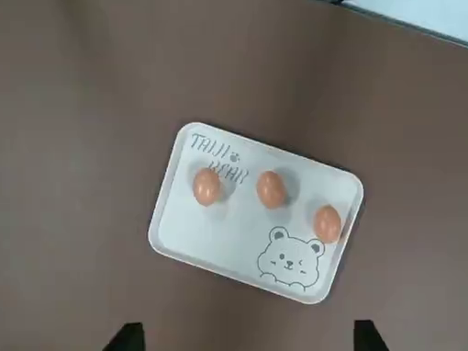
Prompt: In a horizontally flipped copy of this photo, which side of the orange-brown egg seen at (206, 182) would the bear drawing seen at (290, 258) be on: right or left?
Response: left

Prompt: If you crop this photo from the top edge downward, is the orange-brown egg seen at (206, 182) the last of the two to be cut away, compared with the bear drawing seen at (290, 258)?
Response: no

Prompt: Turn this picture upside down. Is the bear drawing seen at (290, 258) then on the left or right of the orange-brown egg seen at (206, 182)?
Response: left

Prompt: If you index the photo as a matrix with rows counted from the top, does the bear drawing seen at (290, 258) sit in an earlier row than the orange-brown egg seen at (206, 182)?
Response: no

